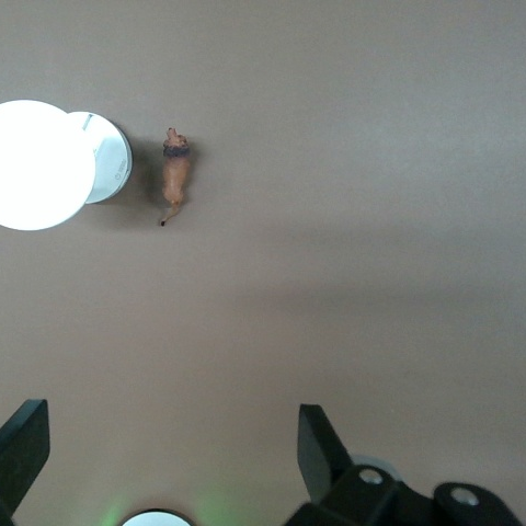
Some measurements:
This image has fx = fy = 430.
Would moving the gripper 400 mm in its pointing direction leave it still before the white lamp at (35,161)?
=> No
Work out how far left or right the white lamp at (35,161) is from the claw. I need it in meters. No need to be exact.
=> left: 0.14
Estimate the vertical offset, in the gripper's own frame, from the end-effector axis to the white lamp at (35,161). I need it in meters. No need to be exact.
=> up: 0.14
